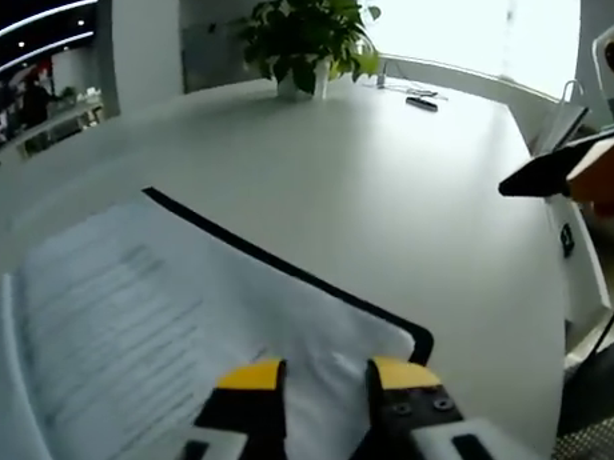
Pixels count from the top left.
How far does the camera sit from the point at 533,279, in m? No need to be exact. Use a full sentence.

The estimated depth of the point at 533,279 from the camera is 0.17 meters.

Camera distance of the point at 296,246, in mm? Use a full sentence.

Seen from the camera, the point at 296,246 lies at a depth of 206 millimeters.

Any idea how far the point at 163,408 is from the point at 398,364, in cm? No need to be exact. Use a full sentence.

Measured point to point, the point at 163,408 and the point at 398,364 are 11 centimeters apart.

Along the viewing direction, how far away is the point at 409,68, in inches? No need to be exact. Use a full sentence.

Seen from the camera, the point at 409,68 lies at a depth of 71 inches.

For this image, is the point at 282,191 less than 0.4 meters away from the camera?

yes

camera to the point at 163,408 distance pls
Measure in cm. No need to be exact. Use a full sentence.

Measured from the camera, the point at 163,408 is 10 centimeters away.

